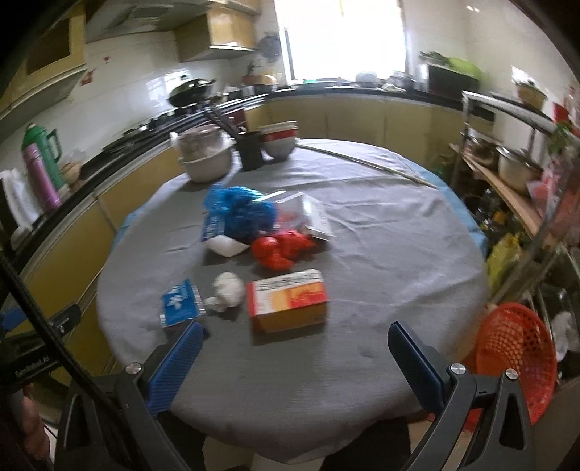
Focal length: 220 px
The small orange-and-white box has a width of 8.3 centimeters.
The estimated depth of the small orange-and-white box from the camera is 22.7 centimeters.
